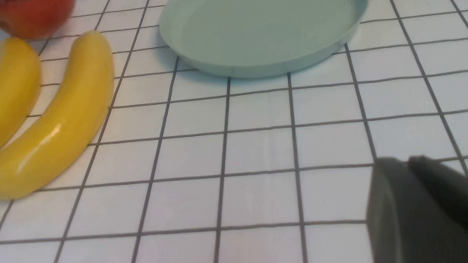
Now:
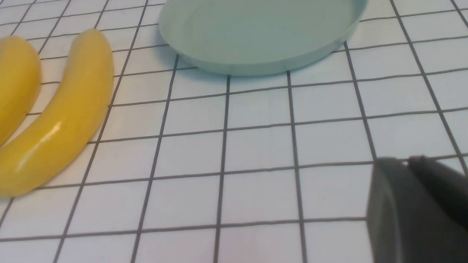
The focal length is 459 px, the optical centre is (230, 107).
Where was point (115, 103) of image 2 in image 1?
[115, 105]
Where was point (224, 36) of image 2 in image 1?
[224, 37]
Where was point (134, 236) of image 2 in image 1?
[134, 238]
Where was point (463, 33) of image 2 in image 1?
[463, 34]
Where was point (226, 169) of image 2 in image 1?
[227, 172]
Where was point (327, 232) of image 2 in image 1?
[327, 235]
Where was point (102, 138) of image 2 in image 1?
[102, 140]
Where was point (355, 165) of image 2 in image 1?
[356, 167]
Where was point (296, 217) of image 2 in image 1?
[297, 219]
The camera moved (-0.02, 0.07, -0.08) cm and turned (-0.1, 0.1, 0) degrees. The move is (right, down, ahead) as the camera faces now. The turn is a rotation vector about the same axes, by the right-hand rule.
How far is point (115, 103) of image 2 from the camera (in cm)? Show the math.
Same point in image 1: (115, 105)
Lens distortion: small
Corrected for the turn = (115, 105) rotated by (0.1, -0.1, 0) degrees = (114, 104)
Disparity in x = 114 − 115 = -1 px, too small to triangulate
Estimated depth ≈ 41.7 cm
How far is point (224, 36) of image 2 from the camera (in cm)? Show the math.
Same point in image 1: (224, 37)
Lens distortion: small
Corrected for the turn = (224, 37) rotated by (0.1, -0.1, 0) degrees = (223, 36)
Disparity in x = 223 − 224 = -1 px, too small to triangulate
Estimated depth ≈ 46.9 cm
